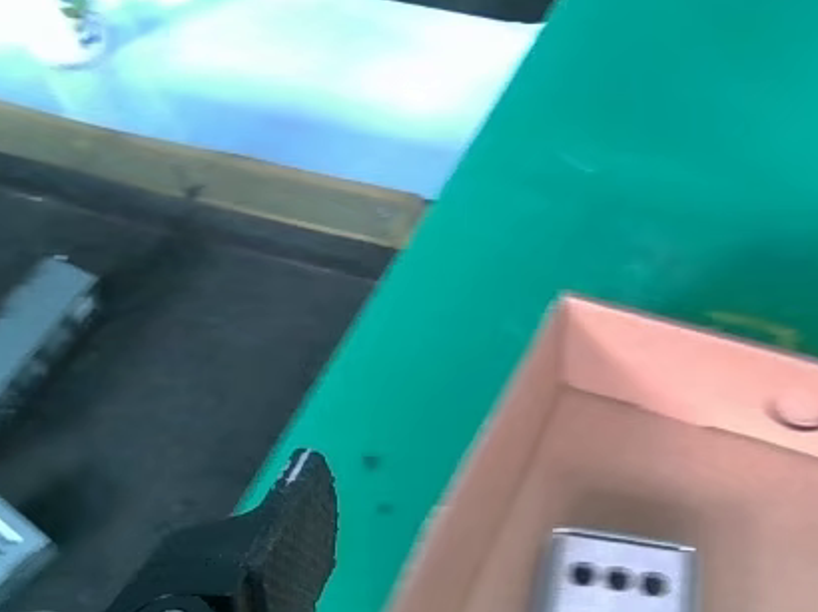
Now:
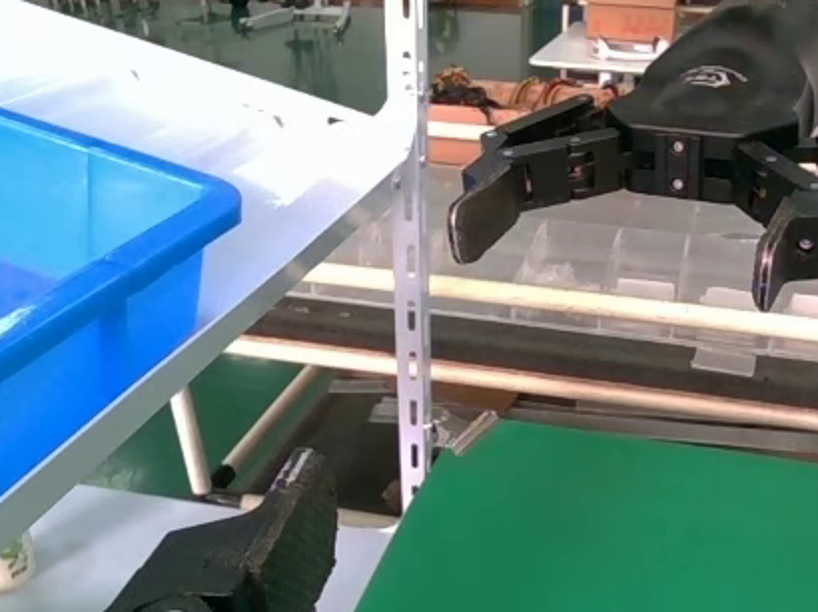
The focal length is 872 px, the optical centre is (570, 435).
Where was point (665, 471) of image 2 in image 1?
out of view
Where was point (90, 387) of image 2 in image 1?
out of view
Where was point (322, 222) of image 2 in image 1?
out of view
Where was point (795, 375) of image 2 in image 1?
out of view
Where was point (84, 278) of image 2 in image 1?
out of view
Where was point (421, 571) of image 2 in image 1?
[604, 18]
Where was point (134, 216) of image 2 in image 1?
out of view
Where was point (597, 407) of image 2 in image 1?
out of view
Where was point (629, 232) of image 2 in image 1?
out of view
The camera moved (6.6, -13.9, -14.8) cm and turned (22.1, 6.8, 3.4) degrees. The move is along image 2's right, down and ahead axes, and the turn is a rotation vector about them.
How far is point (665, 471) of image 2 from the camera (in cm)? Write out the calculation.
Same point in image 1: out of view, so can't triangulate
Depth ≈ 81.6 cm
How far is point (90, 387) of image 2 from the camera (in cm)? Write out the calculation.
Same point in image 1: out of view, so can't triangulate
Depth ≈ 31.2 cm
